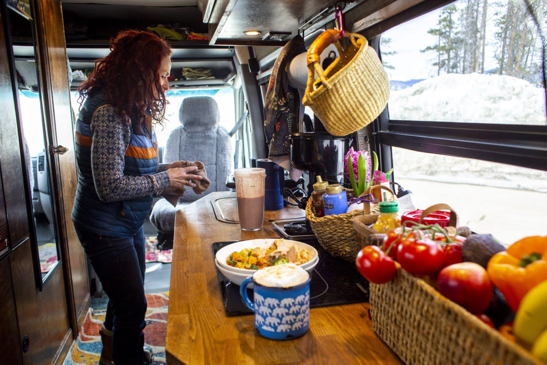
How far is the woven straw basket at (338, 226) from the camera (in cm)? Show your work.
Edge pixels: (306, 202), (363, 214)
True size ≈ 18.0 cm
Size in pixels = √((363 − 306)² + (214 − 202)²) = 58 px
Focal length ≈ 410 px
Depth = focal length × true size ÷ size in pixels = 410 × 18.0 ÷ 58 = 127.2 cm
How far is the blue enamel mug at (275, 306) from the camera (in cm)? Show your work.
Edge pixels: (279, 264), (279, 340)
True size ≈ 16.0 cm
Size in pixels = 340 − 264 = 76 px
Depth = focal length × true size ÷ size in pixels = 410 × 16.0 ÷ 76 = 86.3 cm
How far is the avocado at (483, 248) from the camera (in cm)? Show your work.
Edge pixels: (461, 250), (505, 250)
True size ≈ 7.5 cm
Size in pixels = 505 − 461 = 44 px
Depth = focal length × true size ÷ size in pixels = 410 × 7.5 ÷ 44 = 69.9 cm
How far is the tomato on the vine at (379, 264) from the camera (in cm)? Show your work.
Edge pixels: (359, 251), (392, 279)
True size ≈ 8.2 cm
Size in pixels = √((392 − 359)² + (279 − 251)²) = 43 px
Depth = focal length × true size ÷ size in pixels = 410 × 8.2 ÷ 43 = 78.2 cm
